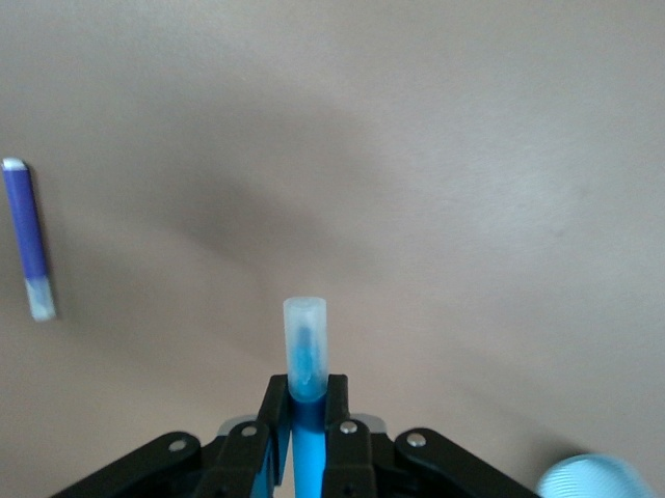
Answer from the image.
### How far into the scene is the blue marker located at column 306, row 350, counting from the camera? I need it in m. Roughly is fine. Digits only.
0.15

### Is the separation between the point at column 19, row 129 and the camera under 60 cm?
Yes.

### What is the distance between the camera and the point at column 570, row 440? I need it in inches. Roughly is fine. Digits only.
13

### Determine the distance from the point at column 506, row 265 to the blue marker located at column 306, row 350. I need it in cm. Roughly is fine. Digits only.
22

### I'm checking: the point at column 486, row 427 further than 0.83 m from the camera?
No.

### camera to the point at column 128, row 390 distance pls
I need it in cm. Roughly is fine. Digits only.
37

